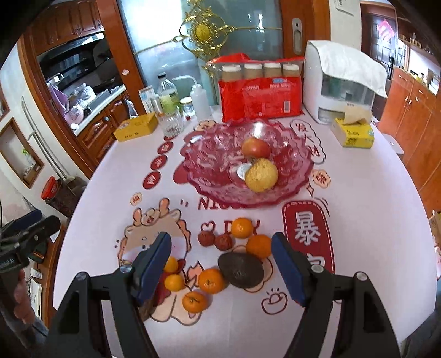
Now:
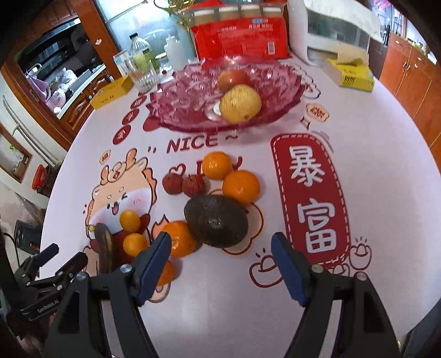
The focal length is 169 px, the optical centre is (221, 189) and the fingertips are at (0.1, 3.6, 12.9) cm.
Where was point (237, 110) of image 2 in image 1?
[260, 184]
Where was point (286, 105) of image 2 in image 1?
[298, 184]
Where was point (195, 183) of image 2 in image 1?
[226, 242]
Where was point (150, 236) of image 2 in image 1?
[186, 276]
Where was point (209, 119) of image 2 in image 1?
[233, 182]
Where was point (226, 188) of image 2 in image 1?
[249, 246]
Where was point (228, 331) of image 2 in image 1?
[243, 344]
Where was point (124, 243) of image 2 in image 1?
[165, 282]
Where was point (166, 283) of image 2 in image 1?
[198, 312]
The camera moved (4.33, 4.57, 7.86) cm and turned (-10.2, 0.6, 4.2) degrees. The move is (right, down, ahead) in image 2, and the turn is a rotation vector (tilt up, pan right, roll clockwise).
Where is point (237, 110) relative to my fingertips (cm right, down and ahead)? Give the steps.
Match in image 1: (260, 184)
Lens distortion: too large to triangulate
Depth by eye ≈ 22.7 cm
Right of the camera ≈ 2.3 cm
Down from the camera ≈ -11.7 cm
From the fingertips = (right, down, depth) - fingertips = (2.3, -11.7, 22.7) - (0.1, 3.6, 12.9) = (2.2, -15.3, 9.8) cm
Would closing now pinch that exact spot? no
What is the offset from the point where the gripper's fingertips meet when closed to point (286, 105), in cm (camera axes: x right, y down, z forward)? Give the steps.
Match in image 1: (298, 184)
Lens distortion: too large to triangulate
Depth by eye ≈ 19.1 cm
Right of the camera ≈ 8.6 cm
Down from the camera ≈ -11.1 cm
From the fingertips = (right, down, depth) - fingertips = (8.6, -11.1, 19.1) - (0.1, 3.6, 12.9) = (8.5, -14.7, 6.2) cm
Would closing now pinch that exact spot? no
